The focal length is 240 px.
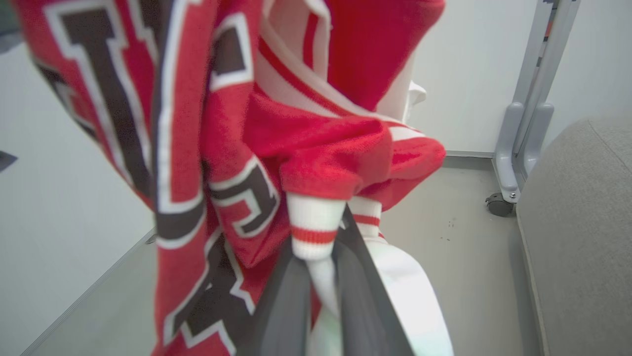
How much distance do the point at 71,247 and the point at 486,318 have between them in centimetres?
90.6

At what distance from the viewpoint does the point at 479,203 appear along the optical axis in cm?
66.4

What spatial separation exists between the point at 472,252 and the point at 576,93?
1.514 feet

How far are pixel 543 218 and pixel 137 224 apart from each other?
0.914 meters

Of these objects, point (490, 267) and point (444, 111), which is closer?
point (490, 267)

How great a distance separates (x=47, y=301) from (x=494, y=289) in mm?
978

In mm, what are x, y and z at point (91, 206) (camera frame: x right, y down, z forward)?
(-538, 69, 568)

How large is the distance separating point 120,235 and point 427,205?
2.775 feet

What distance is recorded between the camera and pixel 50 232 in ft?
1.659

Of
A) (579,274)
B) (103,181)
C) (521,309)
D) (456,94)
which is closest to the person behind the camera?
(579,274)

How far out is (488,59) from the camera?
585 millimetres

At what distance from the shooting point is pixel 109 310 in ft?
1.955

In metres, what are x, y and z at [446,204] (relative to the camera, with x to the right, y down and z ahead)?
(0.375, 0.077, 0.682)

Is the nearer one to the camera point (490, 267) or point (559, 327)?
point (559, 327)

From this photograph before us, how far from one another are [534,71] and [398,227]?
1.660ft

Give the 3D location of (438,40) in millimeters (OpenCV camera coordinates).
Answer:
(314, -347, 599)

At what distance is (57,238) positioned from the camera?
0.517m

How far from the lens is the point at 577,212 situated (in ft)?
0.974

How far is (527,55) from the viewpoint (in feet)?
1.805

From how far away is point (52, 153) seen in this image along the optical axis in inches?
19.35

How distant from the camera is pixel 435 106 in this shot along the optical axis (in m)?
0.697

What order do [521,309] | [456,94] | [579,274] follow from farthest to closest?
1. [456,94]
2. [521,309]
3. [579,274]

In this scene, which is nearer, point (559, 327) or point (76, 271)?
point (559, 327)
